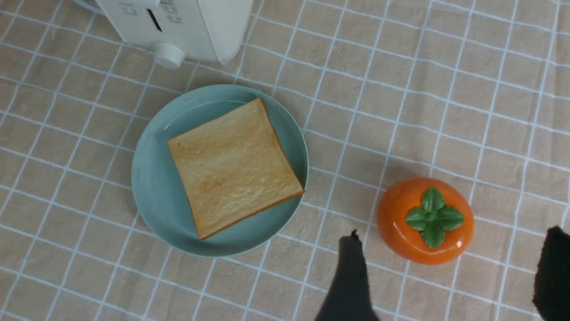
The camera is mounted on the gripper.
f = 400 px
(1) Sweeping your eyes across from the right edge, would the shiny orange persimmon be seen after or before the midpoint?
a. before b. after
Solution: a. before
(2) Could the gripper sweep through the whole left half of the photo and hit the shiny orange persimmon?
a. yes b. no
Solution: b. no
